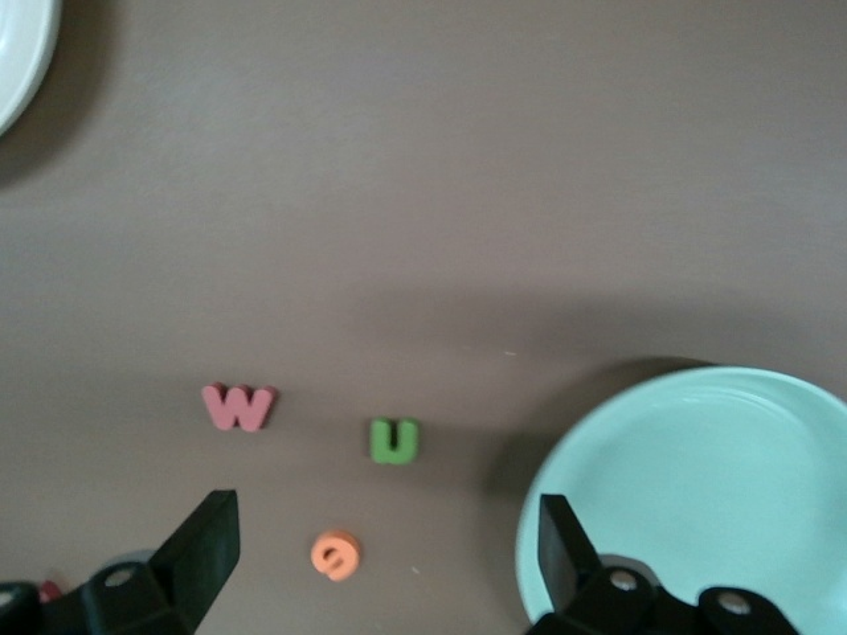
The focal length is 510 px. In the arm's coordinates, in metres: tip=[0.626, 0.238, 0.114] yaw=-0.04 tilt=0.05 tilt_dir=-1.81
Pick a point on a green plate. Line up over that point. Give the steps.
Green plate: at (700, 491)
Where the gripper would land: (406, 396)
Gap right in the image ≈ 0.160 m
Gap up in the image ≈ -0.056 m
Image right, in the arm's axes = (cos(yaw), sin(yaw)) = (cos(-0.04), sin(-0.04)) = (0.999, -0.040)
Image up, in the arm's axes = (-sin(yaw), cos(yaw)) = (0.040, 0.999)
Move = gap right · image right + gap up · image up = 0.160 · (0.999, -0.040) + (-0.056) · (0.040, 0.999) = (0.158, -0.062) m
Goal = tip + move = (0.626, 0.238) + (0.158, -0.062) = (0.784, 0.176) m
Distance to move = √(0.158² + (-0.062)²) = 0.170 m
Already lined up (within 0.02 m)? 0.170 ≥ 0.02, so no
